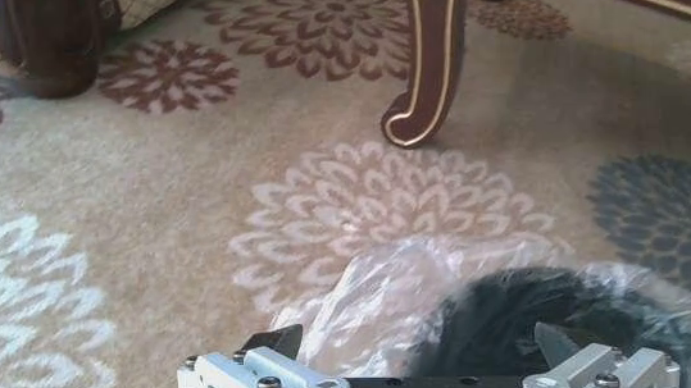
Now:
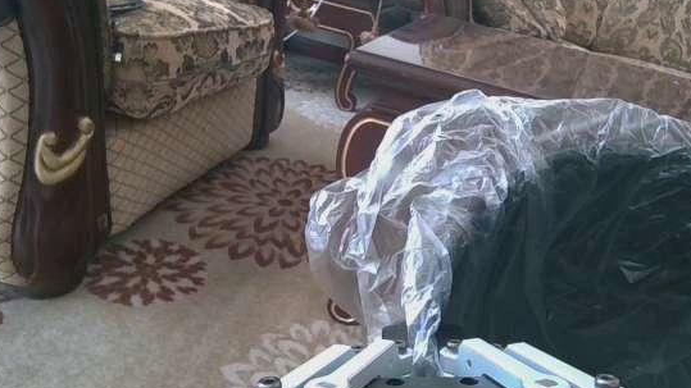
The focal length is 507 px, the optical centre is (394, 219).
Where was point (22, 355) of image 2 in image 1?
[24, 158]
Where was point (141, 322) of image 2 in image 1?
[161, 130]
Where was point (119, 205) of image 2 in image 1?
out of view
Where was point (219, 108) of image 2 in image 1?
out of view
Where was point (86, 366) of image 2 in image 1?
[96, 176]
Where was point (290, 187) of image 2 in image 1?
out of view
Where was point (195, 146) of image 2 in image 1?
out of view
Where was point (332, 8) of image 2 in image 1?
out of view
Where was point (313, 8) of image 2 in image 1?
out of view
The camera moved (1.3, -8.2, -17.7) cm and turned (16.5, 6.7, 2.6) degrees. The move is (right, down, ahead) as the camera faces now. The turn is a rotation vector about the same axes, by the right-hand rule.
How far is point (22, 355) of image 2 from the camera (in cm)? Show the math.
In image 1: (24, 158)
Lens distortion: small
Without the rotation = (24, 158) rotated by (-16.5, -6.7, -2.6) degrees = (-81, 327)
Disparity in x = -81 - 22 = -103 px
Pixels from centre = -81 - 394 = -475 px
Depth = (focal length × move right - pixels from centre × move ahead) / disparity = (507 × 1.3 - (-475) × (-17.7)) / (-103) = (659.1 - 8407.5) / (-103) = -7748.4 / (-103) = 75.2 cm
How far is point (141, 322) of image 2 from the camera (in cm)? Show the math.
In image 1: (161, 130)
Lens distortion: small
Without the rotation = (161, 130) rotated by (-16.5, -6.7, -2.6) degrees = (86, 289)
Disparity in x = 86 - 141 = -55 px
Pixels from centre = 86 - 394 = -308 px
Depth = (focal length × move right - pixels from centre × move ahead) / disparity = (507 × 1.3 - (-308) × (-17.7)) / (-55) = (659.1 - 5451.6) / (-55) = -4792.5 / (-55) = 87.1 cm
